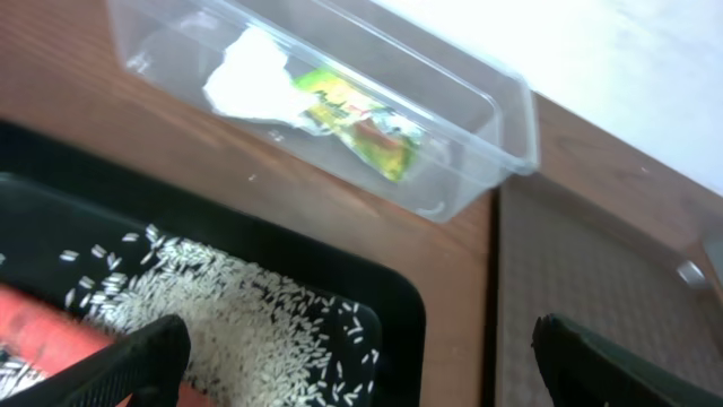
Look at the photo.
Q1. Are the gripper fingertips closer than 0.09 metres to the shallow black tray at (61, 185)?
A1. No.

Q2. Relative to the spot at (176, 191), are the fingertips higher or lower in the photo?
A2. Lower.

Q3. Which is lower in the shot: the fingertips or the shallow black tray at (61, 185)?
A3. The fingertips.

